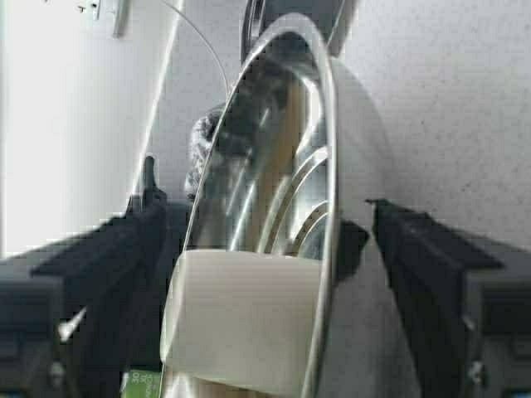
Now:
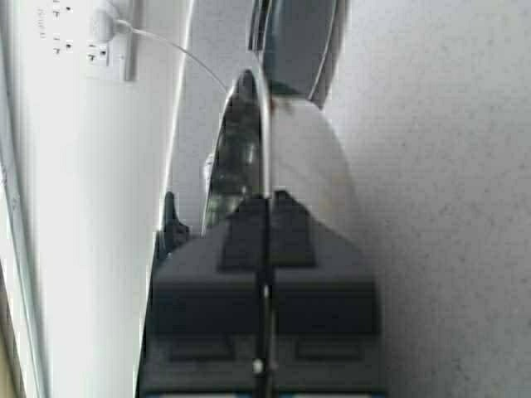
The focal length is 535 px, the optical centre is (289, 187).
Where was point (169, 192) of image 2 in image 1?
[149, 157]
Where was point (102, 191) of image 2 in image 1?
[76, 148]
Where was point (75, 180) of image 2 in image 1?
[50, 134]
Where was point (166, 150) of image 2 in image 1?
[148, 112]
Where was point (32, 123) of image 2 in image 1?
[10, 71]
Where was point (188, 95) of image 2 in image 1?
[177, 59]
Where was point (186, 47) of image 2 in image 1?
[180, 8]
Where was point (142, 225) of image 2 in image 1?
[113, 187]
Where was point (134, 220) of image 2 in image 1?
[106, 181]
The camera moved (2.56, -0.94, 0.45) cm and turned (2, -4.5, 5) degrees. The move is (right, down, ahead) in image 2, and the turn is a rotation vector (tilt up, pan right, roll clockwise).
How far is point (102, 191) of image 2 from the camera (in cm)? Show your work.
Match in image 1: (76, 148)
Lens distortion: small
Without the rotation = (76, 148) rotated by (-2, 4.5, -5) degrees = (122, 184)
Parallax in x = 122 − 102 = 20 px
Pixels from centre = 122 − 289 = -167 px
Depth = (focal length × move right − pixels from centre × move ahead) / parallax = (535 × 2.56 − (-167) × 0.45) / 20 = (1369.6 − (-75.15)) / 20 = 1444.75 / 20 = 72.2 cm
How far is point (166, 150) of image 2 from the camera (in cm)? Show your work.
Match in image 1: (148, 112)
Lens distortion: small
Without the rotation = (148, 112) rotated by (-2, 4.5, -5) degrees = (187, 143)
Parallax in x = 187 − 166 = 21 px
Pixels from centre = 187 − 289 = -102 px
Depth = (focal length × move right − pixels from centre × move ahead) / parallax = (535 × 2.56 − (-102) × 0.45) / 21 = (1369.6 − (-45.9)) / 21 = 1415.5 / 21 = 67.4 cm
